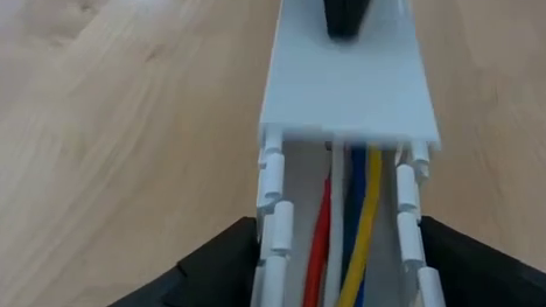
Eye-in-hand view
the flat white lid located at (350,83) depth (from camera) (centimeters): 11.8
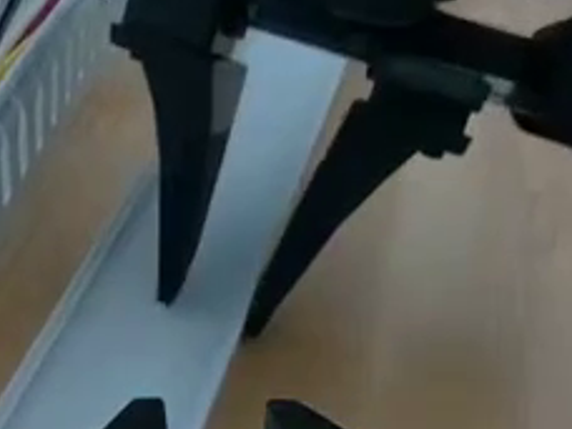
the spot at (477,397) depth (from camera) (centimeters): 23.7
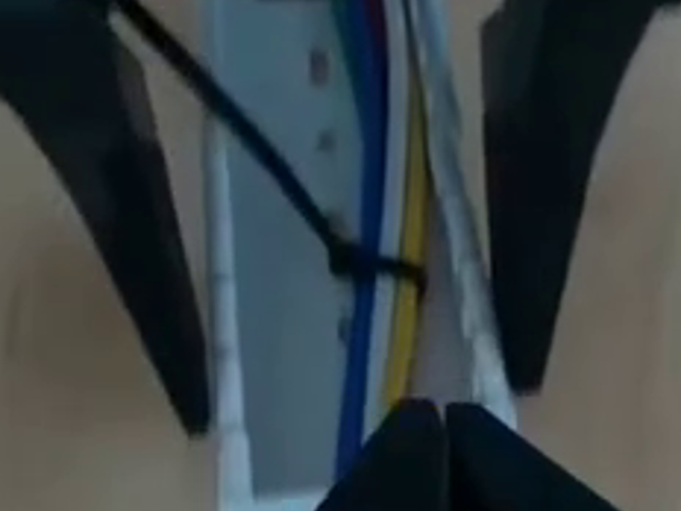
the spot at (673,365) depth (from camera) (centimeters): 21.2
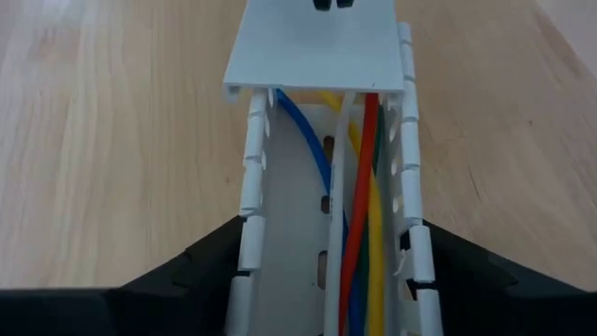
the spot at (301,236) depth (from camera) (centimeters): 11.7
